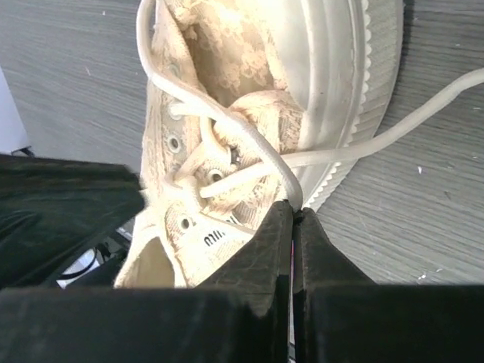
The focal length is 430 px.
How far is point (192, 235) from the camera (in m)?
0.195
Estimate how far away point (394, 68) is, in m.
0.159
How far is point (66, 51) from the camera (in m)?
0.353
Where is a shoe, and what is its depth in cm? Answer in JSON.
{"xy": [271, 49], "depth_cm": 13.9}
